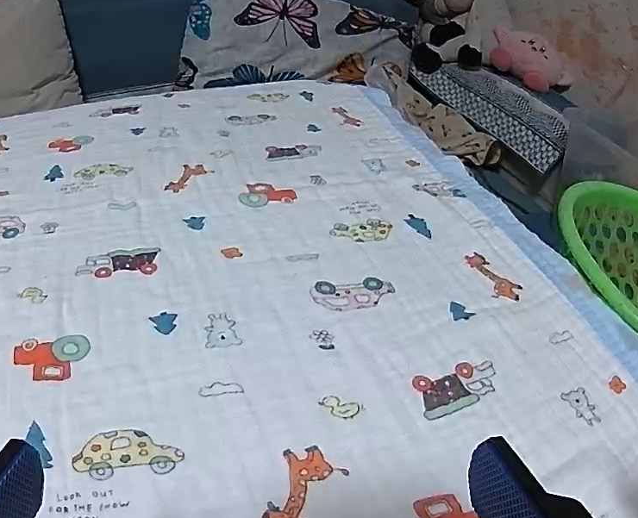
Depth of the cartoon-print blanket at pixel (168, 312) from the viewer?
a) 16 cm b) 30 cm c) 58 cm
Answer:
b
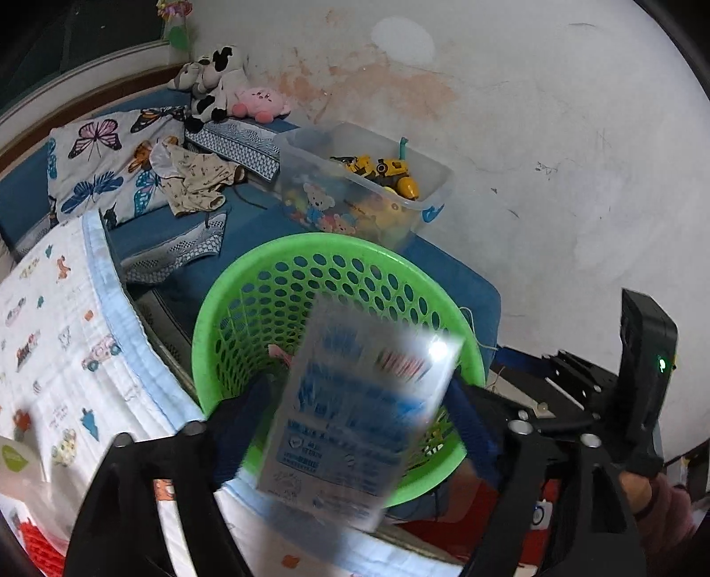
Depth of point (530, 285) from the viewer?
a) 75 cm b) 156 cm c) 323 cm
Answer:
a
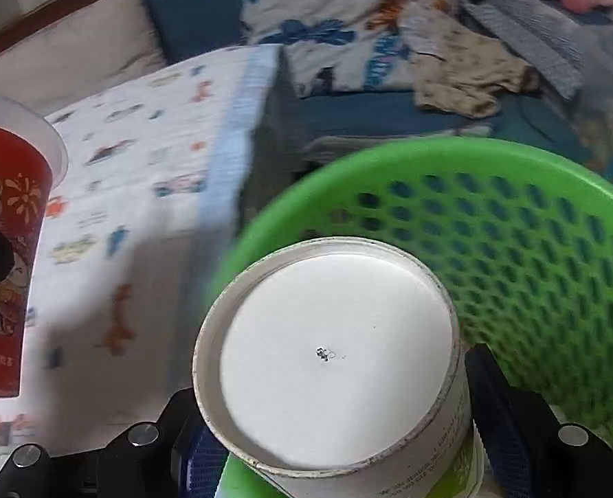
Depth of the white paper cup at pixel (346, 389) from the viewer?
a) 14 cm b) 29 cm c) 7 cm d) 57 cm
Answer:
c
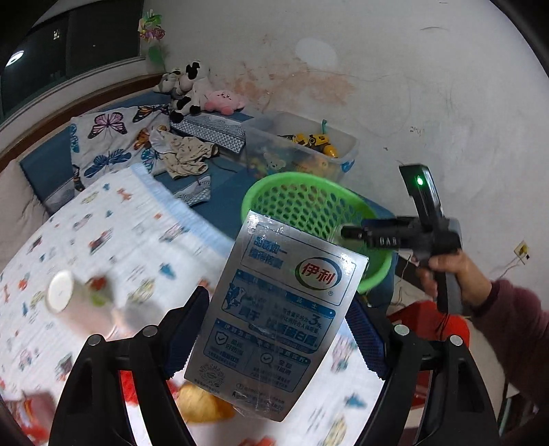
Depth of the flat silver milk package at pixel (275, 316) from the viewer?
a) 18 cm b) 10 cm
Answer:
b
